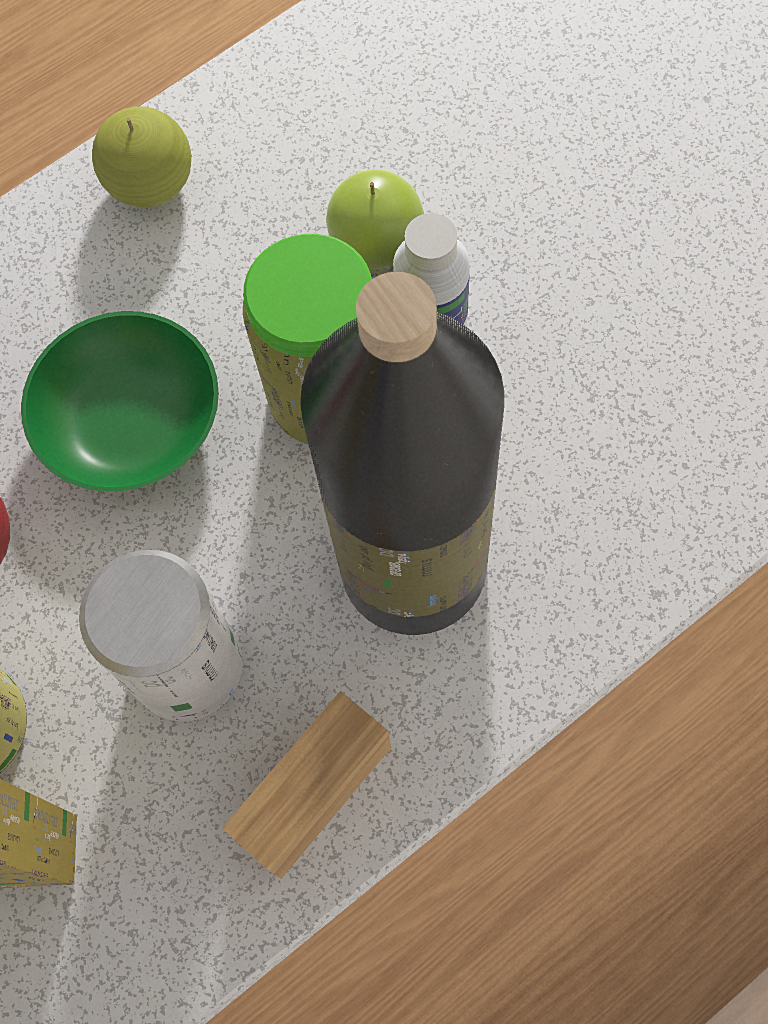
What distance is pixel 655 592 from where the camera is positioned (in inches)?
29.93

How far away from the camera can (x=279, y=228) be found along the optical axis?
2.814ft

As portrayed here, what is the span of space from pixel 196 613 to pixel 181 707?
89mm

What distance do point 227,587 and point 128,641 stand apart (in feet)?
0.462

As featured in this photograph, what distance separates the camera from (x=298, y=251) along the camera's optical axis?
696 millimetres

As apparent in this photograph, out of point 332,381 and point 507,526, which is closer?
point 332,381

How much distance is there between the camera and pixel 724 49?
2.929 ft

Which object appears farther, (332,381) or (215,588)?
(215,588)

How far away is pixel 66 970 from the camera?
27.58 inches

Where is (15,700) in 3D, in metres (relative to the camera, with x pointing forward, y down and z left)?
(0.729, 0.107, 0.208)

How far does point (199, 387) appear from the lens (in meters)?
0.803

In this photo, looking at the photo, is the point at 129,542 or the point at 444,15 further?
the point at 444,15

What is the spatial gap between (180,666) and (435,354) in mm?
229

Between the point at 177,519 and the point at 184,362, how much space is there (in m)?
0.101

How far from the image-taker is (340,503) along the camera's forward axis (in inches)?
22.99

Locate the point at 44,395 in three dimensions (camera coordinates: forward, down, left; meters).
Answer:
(0.801, -0.072, 0.211)

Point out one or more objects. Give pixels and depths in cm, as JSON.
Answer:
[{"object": "can", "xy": [161, 635], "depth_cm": 63.7}, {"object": "bowl", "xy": [119, 401], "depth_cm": 81.4}]

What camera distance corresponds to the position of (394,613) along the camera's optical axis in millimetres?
718
